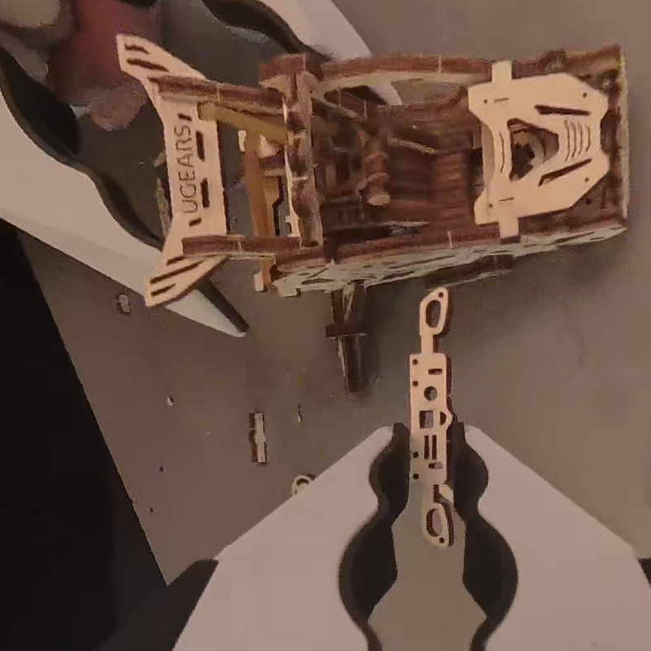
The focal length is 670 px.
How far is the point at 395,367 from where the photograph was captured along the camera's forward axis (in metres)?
0.211

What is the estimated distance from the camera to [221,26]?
0.268 m

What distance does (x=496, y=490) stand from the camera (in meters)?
0.103

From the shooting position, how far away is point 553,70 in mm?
154

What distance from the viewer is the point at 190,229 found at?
16.7cm
